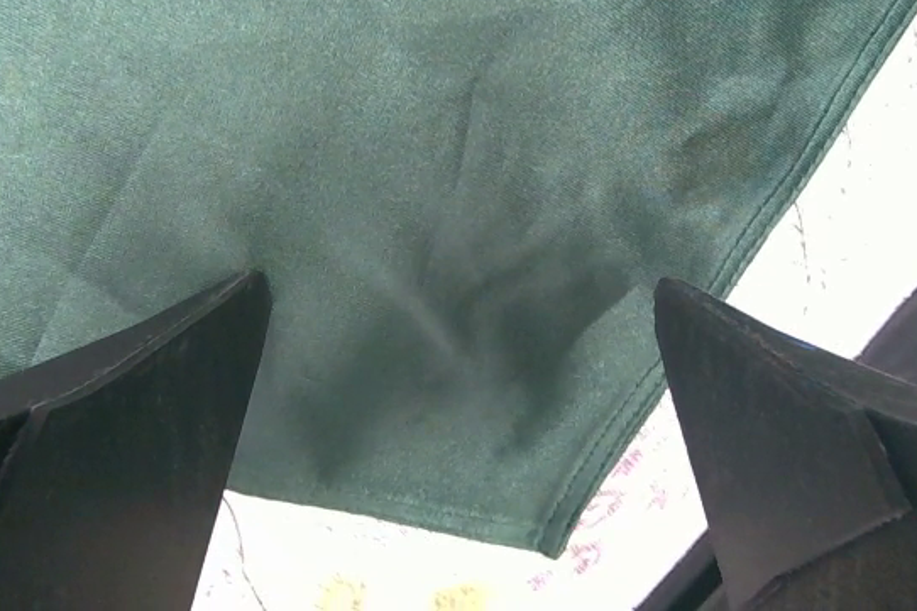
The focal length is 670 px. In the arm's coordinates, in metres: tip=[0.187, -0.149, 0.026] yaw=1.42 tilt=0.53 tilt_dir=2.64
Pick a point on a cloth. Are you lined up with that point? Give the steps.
Cloth: pixel (472, 68)
Where the gripper would land: (452, 272)
Offset right in the image ≈ 0.004 m
Offset up in the image ≈ 0.047 m
Image right, in the arm's axes = (cos(yaw), sin(yaw)) = (cos(1.42), sin(1.42)) = (0.150, 0.989)
Image up, in the arm's axes = (-sin(yaw), cos(yaw)) = (-0.989, 0.150)
Move = offset right * image right + offset up * image up = 0.004 * (0.150, 0.989) + 0.047 * (-0.989, 0.150) = (-0.046, 0.011) m
Goal = tip + move = (0.187, -0.149) + (-0.046, 0.011) = (0.141, -0.138) m
Length of the move = sqrt((-0.046)^2 + 0.011^2) = 0.047 m
Lined up (within 0.02 m)? 0.047 >= 0.02, so no
